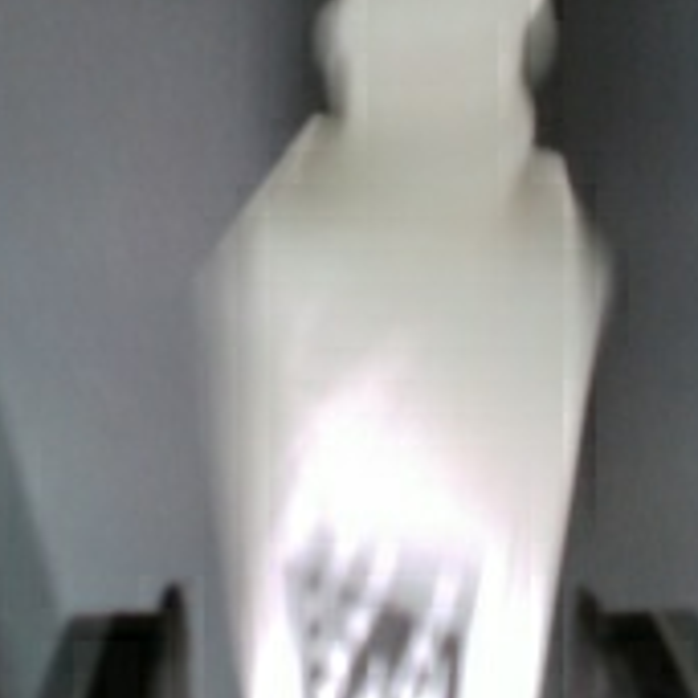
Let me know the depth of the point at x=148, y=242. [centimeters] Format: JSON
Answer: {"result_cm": 11.3}
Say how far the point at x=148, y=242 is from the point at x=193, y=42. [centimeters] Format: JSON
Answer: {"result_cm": 2.4}
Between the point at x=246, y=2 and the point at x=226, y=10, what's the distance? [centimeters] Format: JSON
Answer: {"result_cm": 0.3}
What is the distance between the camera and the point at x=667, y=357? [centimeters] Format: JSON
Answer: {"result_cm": 10.7}
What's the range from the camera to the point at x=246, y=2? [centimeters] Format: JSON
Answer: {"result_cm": 9.7}
